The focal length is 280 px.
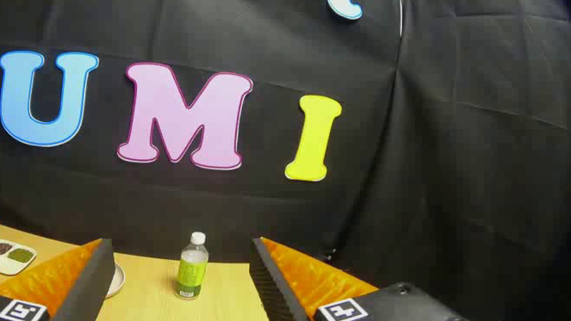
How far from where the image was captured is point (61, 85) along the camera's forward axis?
55.5 centimetres

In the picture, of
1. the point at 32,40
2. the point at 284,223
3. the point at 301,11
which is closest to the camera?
the point at 32,40

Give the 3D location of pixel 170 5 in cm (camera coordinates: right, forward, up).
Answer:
(-28.7, 62.2, 49.5)

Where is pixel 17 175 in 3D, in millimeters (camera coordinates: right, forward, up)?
(-767, 553, -81)

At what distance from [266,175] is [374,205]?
43.9 centimetres

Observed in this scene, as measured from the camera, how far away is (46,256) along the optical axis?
50.9 centimetres

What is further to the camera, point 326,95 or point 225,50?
point 326,95

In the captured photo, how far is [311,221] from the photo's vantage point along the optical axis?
953 millimetres

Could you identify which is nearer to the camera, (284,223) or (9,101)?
(9,101)

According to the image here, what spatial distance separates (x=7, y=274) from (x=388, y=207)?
1144 millimetres

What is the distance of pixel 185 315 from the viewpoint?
51.0 cm

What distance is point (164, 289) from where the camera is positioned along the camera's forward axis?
58.1 cm

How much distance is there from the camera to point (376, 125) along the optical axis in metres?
0.97

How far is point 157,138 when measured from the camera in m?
0.69

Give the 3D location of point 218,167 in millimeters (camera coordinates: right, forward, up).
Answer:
(-187, 776, -23)

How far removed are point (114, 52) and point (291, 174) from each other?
2.156 feet

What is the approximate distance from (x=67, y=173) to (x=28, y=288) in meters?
0.75

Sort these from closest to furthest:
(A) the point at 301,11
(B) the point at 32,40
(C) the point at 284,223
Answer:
(B) the point at 32,40 → (A) the point at 301,11 → (C) the point at 284,223

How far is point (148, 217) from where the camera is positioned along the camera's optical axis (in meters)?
0.73

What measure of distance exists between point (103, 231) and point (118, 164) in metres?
0.26

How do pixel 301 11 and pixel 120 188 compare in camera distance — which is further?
pixel 301 11

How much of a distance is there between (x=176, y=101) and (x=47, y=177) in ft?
1.52

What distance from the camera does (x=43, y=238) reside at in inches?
22.59
